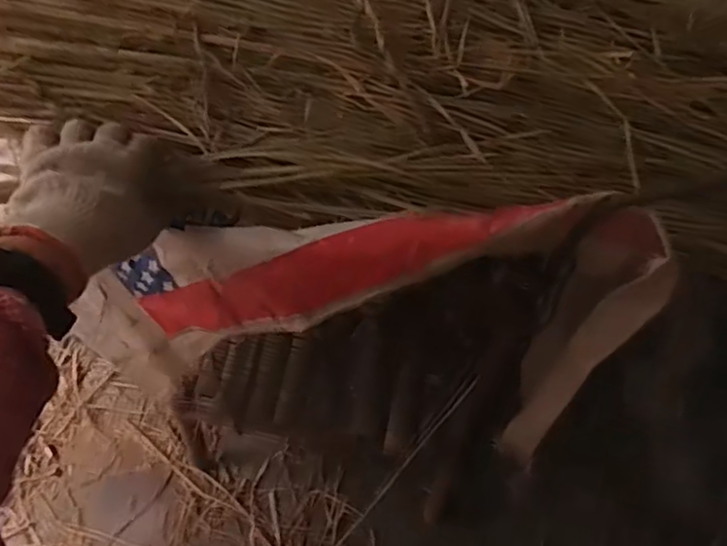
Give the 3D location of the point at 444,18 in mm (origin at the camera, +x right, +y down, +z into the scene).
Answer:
(71, -218, 562)

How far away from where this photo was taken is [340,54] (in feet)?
1.794

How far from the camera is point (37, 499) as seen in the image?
34.06 inches

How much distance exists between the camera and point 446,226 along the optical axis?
1.532ft

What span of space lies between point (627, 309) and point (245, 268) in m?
0.308

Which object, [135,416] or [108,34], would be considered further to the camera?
[135,416]

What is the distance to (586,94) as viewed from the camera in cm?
56.4

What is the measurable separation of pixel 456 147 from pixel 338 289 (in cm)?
15.7

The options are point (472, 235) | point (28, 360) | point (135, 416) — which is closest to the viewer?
point (28, 360)

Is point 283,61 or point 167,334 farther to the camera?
point 167,334

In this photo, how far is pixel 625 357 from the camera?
3.355ft

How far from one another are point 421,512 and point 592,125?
1.863 feet

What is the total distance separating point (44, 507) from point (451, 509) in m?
0.555

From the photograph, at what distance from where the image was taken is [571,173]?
1.791 feet

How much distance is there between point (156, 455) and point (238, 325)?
1.496ft

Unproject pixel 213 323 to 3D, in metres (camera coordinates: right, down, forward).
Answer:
(-0.134, 0.047, 0.571)

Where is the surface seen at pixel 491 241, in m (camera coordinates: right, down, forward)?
(0.094, -0.022, 0.462)

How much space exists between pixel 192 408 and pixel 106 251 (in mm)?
384

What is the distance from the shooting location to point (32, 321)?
342 millimetres

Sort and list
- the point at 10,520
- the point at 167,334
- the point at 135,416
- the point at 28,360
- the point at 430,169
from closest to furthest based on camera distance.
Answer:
the point at 28,360
the point at 430,169
the point at 167,334
the point at 10,520
the point at 135,416

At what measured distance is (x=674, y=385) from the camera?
0.931 m

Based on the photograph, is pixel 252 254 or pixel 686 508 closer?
pixel 252 254

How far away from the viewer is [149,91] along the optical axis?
0.555m
